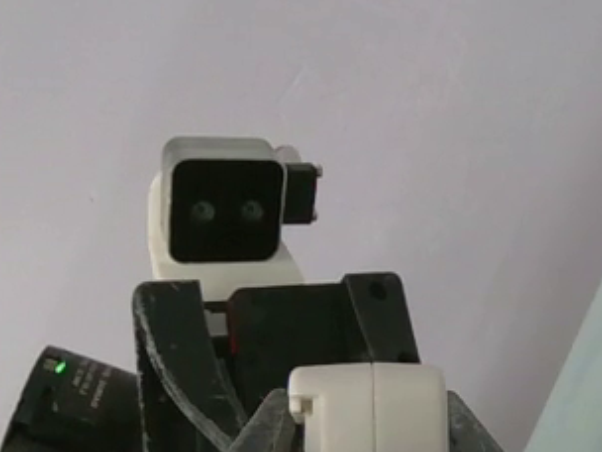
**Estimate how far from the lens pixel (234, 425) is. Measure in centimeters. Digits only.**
24.1

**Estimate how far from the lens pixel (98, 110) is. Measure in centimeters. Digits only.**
76.9

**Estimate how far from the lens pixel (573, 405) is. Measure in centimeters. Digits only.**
72.4

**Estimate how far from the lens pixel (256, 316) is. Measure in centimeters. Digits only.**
29.7

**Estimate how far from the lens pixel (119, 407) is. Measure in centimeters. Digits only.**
34.7

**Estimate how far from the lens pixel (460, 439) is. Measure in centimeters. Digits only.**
11.4

